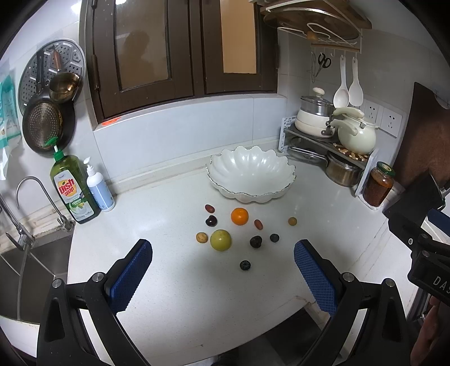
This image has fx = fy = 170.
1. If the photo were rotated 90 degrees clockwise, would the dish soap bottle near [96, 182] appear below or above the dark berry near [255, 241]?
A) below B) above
B
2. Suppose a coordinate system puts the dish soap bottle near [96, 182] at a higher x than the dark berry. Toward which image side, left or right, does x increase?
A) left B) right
A
